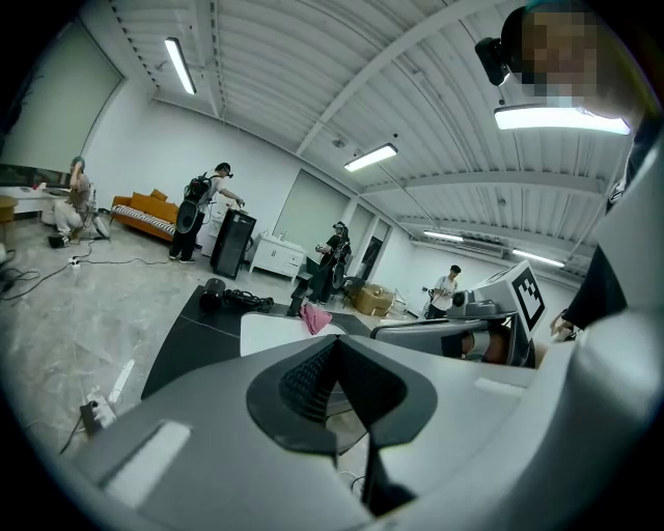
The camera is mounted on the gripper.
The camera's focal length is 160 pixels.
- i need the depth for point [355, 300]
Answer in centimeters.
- ~375.3cm
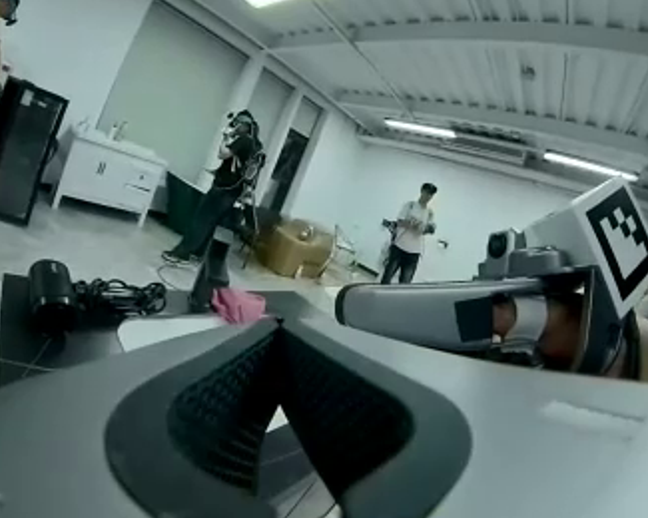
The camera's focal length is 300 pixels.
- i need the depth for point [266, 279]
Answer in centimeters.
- ~338.5cm
